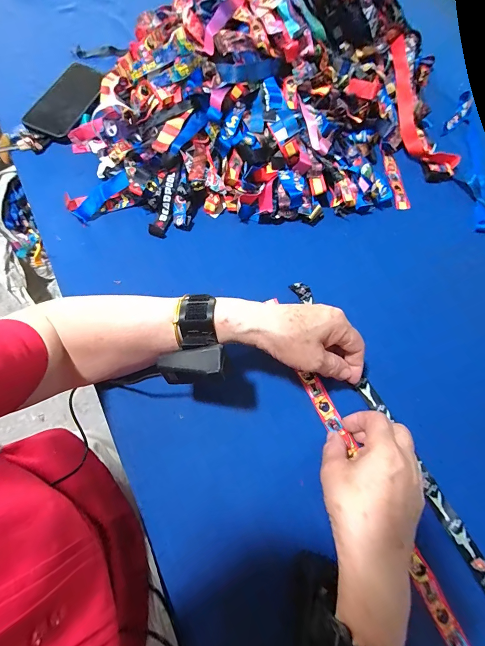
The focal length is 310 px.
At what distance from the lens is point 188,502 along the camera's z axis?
1.110 feet

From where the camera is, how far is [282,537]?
0.312m

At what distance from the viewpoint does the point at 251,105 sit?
1.468 ft

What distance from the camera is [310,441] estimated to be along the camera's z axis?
354 mm

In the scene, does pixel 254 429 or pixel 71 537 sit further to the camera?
pixel 254 429

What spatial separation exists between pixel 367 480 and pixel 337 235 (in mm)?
340

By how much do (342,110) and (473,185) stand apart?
0.238 metres

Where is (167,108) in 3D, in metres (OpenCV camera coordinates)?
(-0.108, -0.309, 0.452)

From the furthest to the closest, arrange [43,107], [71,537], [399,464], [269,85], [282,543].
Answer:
1. [43,107]
2. [269,85]
3. [282,543]
4. [399,464]
5. [71,537]

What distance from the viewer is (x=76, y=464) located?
379 mm

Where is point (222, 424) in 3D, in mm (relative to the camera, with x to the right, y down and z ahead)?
(-23, 119, 366)

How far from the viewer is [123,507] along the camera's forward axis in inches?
15.73

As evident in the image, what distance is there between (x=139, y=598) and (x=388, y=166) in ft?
2.230

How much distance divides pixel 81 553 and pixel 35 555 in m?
0.039

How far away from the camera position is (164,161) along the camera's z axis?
45.7 centimetres

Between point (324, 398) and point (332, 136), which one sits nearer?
point (324, 398)

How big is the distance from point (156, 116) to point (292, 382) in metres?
0.419

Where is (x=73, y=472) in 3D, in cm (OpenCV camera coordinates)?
(-19.7, 17.4, 36.5)

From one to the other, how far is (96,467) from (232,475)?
0.613 feet

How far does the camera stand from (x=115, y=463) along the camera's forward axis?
1.455ft

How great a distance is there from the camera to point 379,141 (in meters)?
0.518

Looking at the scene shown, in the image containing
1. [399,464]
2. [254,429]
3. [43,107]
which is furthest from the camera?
[43,107]

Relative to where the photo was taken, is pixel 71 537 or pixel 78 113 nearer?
pixel 71 537
